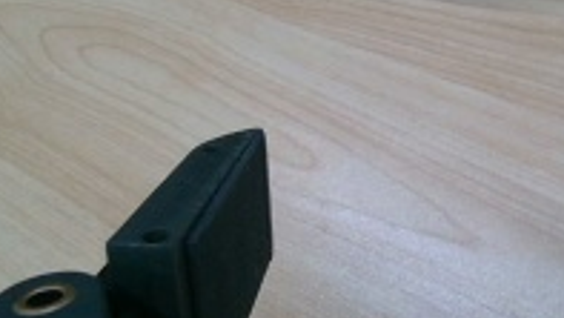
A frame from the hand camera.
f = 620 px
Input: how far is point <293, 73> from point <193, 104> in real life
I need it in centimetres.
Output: 3.2 centimetres
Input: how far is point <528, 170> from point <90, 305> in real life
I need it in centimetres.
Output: 12.2 centimetres
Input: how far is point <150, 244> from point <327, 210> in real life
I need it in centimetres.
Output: 9.5 centimetres
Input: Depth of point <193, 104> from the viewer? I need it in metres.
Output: 0.199 metres
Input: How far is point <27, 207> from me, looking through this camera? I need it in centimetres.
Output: 18.3 centimetres
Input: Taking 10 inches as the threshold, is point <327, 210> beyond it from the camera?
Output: no
